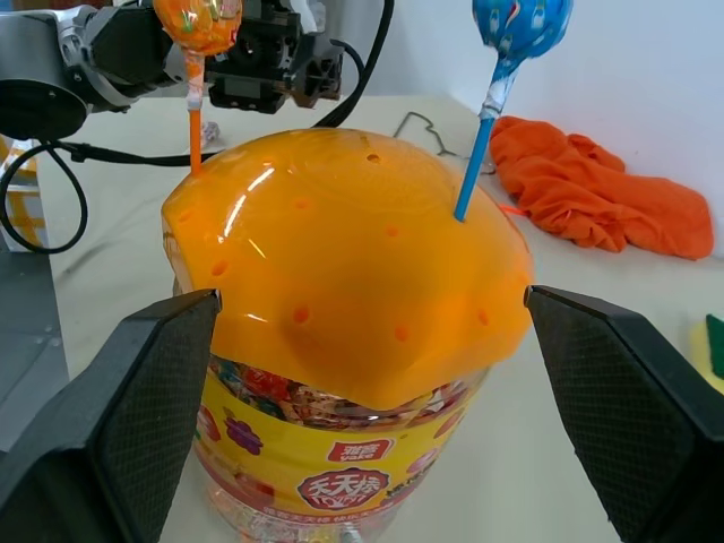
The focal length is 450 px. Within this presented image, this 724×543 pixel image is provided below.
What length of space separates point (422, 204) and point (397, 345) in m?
0.05

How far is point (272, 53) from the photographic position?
23.0 centimetres

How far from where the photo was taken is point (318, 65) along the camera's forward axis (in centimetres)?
24.1

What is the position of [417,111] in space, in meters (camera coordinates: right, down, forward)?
(0.121, -0.294, 0.836)

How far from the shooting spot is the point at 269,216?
0.14 meters

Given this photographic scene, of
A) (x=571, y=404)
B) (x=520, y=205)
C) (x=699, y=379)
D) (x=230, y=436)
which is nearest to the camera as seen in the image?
(x=699, y=379)

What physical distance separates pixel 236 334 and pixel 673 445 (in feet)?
0.34

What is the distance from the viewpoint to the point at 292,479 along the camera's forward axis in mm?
167

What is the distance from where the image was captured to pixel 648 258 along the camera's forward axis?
580 mm

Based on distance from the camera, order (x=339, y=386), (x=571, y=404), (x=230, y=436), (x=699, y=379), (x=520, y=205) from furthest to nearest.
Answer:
(x=520, y=205), (x=230, y=436), (x=339, y=386), (x=571, y=404), (x=699, y=379)

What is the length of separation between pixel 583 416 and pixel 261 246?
0.313 ft

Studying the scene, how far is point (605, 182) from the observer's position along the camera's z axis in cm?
57.6

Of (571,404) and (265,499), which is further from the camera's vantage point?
(265,499)

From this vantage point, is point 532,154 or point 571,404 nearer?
point 571,404

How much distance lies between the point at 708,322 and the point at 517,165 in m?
0.29

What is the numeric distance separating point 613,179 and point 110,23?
0.58 m

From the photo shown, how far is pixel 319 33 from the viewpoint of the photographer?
0.23 m

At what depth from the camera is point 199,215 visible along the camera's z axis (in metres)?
0.15

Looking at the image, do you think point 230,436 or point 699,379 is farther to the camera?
point 230,436

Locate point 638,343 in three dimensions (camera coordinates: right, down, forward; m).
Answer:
(0.044, 0.012, 0.068)

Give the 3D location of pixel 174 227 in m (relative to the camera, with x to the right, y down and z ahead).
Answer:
(-0.061, -0.014, 0.152)

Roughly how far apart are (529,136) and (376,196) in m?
0.58

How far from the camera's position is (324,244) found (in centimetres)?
13.4
